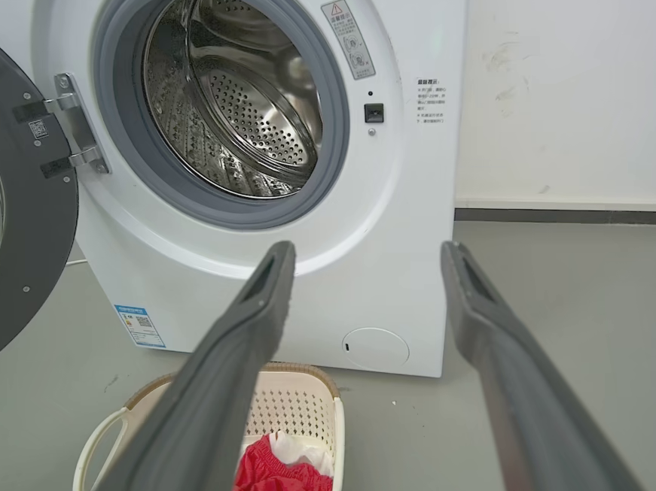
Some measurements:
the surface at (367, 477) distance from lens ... 56.0cm
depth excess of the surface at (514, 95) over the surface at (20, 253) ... 38.3cm
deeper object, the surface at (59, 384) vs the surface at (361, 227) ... the surface at (59, 384)
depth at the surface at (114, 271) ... 67.9cm
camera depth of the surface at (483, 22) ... 81.4cm
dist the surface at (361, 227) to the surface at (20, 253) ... 43.5cm
